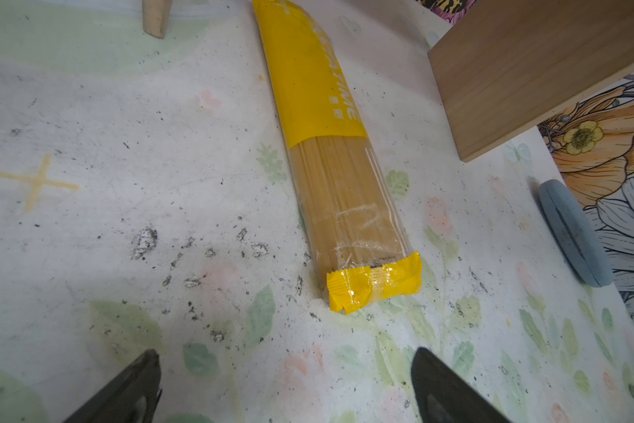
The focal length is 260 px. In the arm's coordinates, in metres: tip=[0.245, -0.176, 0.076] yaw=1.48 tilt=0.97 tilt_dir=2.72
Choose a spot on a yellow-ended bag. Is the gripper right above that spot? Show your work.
Yellow-ended bag: pixel (342, 189)
Going straight down, the gripper lands at: (236, 360)
Gap right in the picture: about 0.065 m
Gap up in the picture: about 0.107 m
Picture right, in the arm's axes = (cos(yaw), sin(yaw)) = (cos(1.48), sin(1.48)) = (0.091, 0.996)
Picture up, in the arm's axes = (-sin(yaw), cos(yaw)) = (-0.996, 0.091)
Move = gap right * picture right + gap up * picture up = 0.065 * (0.091, 0.996) + 0.107 * (-0.996, 0.091) = (-0.101, 0.074) m
Target = tip + move = (0.245, -0.176) + (-0.101, 0.074) = (0.144, -0.102) m
Distance to move = sqrt((-0.101)^2 + 0.074^2) = 0.125 m
Lined up (within 0.02 m)? 0.125 >= 0.02, so no
